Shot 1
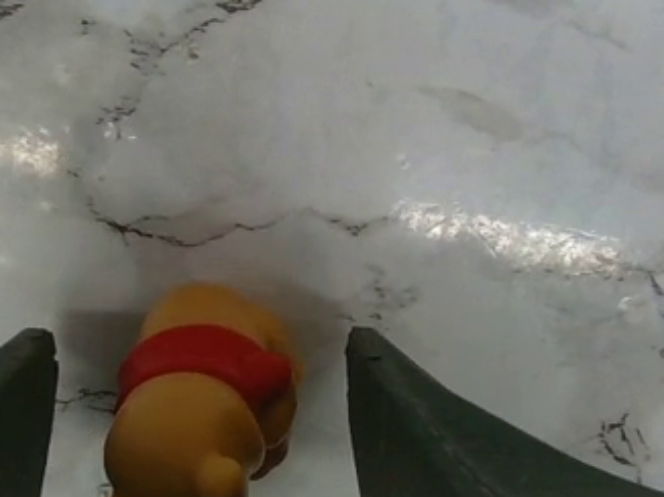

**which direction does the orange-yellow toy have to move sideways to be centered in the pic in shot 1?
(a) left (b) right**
b

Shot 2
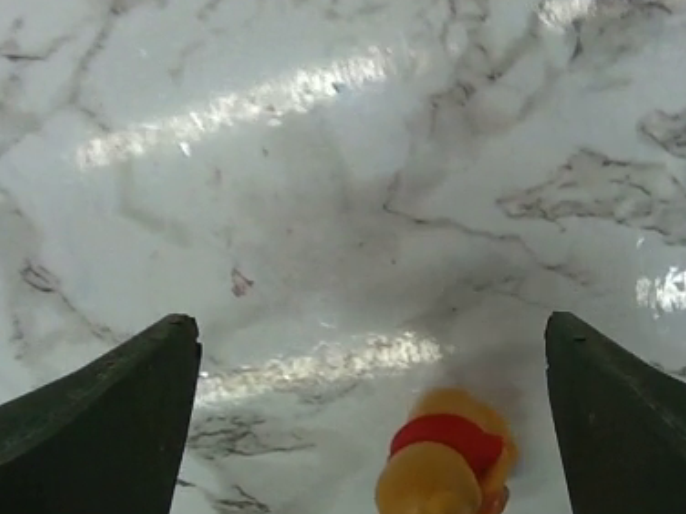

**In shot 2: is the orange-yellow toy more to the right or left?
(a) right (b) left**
a

